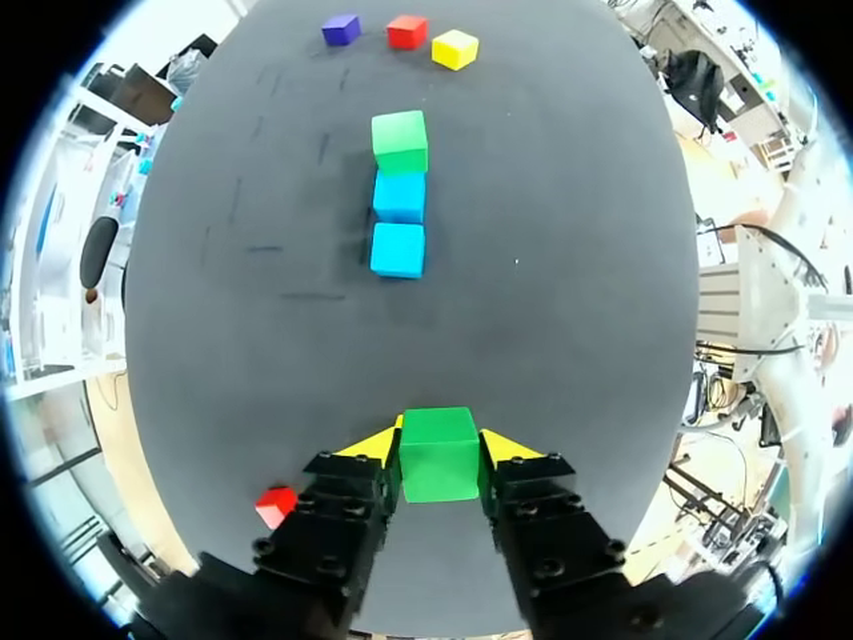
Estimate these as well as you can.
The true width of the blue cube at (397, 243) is 1.2 in.
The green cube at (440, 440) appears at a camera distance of 3.8 in.
